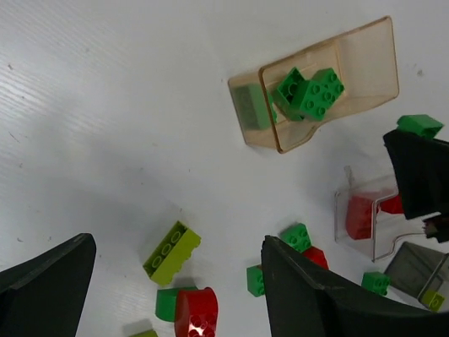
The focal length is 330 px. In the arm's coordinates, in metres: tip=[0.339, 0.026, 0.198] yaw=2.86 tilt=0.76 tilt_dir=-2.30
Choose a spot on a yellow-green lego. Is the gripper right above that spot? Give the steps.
Yellow-green lego: pixel (165, 261)
Going straight down, the gripper lands at: (105, 184)
Offset right in the image ≈ 0.051 m
Offset up in the image ≈ -0.075 m
Image right, in the arm's axes = (cos(yaw), sin(yaw)) = (cos(2.86), sin(2.86)) = (-0.961, 0.278)
Image up, in the arm's axes = (-sin(yaw), cos(yaw)) = (-0.278, -0.961)
Move = offset right × image right + offset up × image up = 0.051 × (-0.961, 0.278) + (-0.075) × (-0.278, -0.961) = (-0.028, 0.086) m
New position = tip + move = (0.339, 0.026) + (-0.028, 0.086) = (0.311, 0.112) m
Distance to move = √((-0.028)² + 0.086²) = 0.090 m
Lined up (within 0.02 m)? 0.090 ≥ 0.02, so no
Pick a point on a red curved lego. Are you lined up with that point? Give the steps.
Red curved lego: pixel (196, 320)
Going straight down, the gripper lands at: (105, 184)
Offset right in the image ≈ 0.072 m
Offset up in the image ≈ -0.130 m
Image right, in the arm's axes = (cos(yaw), sin(yaw)) = (cos(2.86), sin(2.86)) = (-0.961, 0.278)
Image up, in the arm's axes = (-sin(yaw), cos(yaw)) = (-0.278, -0.961)
Move = offset right × image right + offset up × image up = 0.072 × (-0.961, 0.278) + (-0.130) × (-0.278, -0.961) = (-0.033, 0.145) m
New position = tip + move = (0.339, 0.026) + (-0.033, 0.145) = (0.306, 0.171) m
Distance to move = √((-0.033)² + 0.145²) = 0.149 m
Lined up (within 0.02 m)? 0.149 ≥ 0.02, so no
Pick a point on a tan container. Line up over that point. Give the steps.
Tan container: pixel (360, 54)
Going straight down, the gripper lands at: (105, 184)
Offset right in the image ≈ 0.277 m
Offset up in the image ≈ 0.136 m
Image right, in the arm's axes = (cos(yaw), sin(yaw)) = (cos(2.86), sin(2.86)) = (-0.961, 0.278)
Image up, in the arm's axes = (-sin(yaw), cos(yaw)) = (-0.278, -0.961)
Move = offset right × image right + offset up × image up = 0.277 × (-0.961, 0.278) + 0.136 × (-0.278, -0.961) = (-0.304, -0.054) m
New position = tip + move = (0.339, 0.026) + (-0.304, -0.054) = (0.035, -0.028) m
Distance to move = √((-0.304)² + (-0.054)²) = 0.309 m
Lined up to begin with (within 0.02 m)? 0.309 ≥ 0.02, so no
